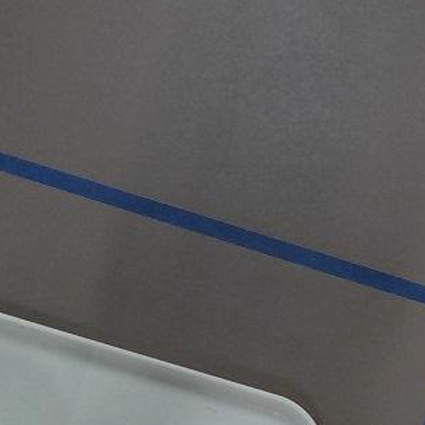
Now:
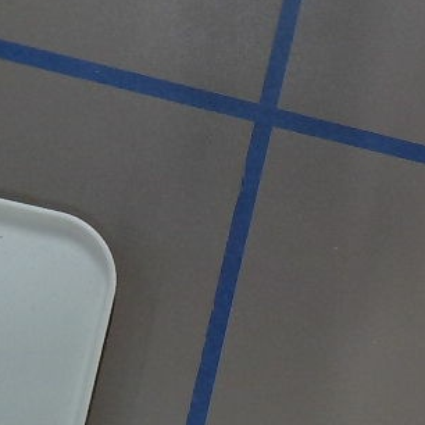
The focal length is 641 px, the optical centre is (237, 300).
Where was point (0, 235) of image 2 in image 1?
[214, 410]
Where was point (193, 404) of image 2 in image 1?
out of view
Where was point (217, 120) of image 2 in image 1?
[419, 309]
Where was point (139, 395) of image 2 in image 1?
out of view
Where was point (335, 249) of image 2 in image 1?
out of view
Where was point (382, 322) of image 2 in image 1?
out of view
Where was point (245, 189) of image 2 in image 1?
out of view
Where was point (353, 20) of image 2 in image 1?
out of view
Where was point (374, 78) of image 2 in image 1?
out of view
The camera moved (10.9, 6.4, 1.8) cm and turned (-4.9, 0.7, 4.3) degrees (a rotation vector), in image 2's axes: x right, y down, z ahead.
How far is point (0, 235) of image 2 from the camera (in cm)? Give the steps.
Match in image 1: (214, 410)
Lens distortion: small
Corrected for the turn = (214, 410) rotated by (4.9, -0.7, -4.3) degrees = (213, 356)
Parallax in x = 213 - 0 = 213 px
Pixels from centre = 213 - 237 = -24 px
Depth = (focal length * move right - pixels from centre * move ahead) / parallax = (641 * 10.9 - (-24) * 1.8) / 213 = (6986.9 - (-43.2)) / 213 = 7030.1 / 213 = 33.0 cm
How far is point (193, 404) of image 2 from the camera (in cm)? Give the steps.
Match in image 1: out of view, so can't triangulate
Depth by eye: about 34.1 cm
